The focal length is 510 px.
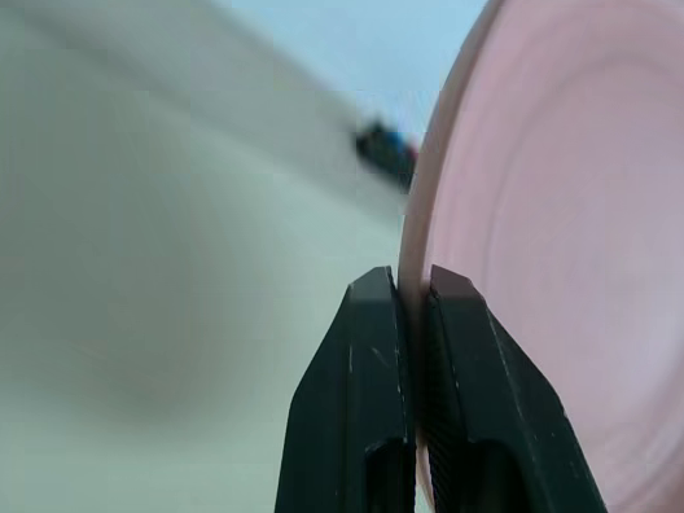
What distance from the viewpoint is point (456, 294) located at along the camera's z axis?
7.9 centimetres

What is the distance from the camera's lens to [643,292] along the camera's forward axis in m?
0.160

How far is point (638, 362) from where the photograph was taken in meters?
0.165

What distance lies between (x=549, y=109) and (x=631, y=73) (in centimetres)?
3.9

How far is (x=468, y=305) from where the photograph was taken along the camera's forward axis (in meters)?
0.077

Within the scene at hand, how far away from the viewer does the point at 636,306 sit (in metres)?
0.159

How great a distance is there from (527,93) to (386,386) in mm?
90

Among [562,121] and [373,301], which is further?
[562,121]

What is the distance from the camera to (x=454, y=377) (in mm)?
67

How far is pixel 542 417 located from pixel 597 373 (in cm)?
10.5

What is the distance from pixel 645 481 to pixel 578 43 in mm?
144

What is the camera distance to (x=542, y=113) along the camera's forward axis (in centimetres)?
12.7

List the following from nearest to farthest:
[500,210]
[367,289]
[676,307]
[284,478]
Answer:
[284,478] < [367,289] < [500,210] < [676,307]

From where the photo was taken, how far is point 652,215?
0.157m

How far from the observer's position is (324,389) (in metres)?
0.067

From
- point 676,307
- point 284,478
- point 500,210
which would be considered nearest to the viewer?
point 284,478

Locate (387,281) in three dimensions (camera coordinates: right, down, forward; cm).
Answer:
(0.8, 0.4, 8.5)

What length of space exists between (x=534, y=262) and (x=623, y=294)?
4.3 cm

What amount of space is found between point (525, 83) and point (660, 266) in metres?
0.086

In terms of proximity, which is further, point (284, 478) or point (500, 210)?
point (500, 210)

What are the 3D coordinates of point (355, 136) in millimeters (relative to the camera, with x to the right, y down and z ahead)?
(16, -138, 587)

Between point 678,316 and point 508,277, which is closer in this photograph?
point 508,277

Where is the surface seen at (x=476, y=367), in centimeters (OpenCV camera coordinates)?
(1.8, 1.5, 6.8)
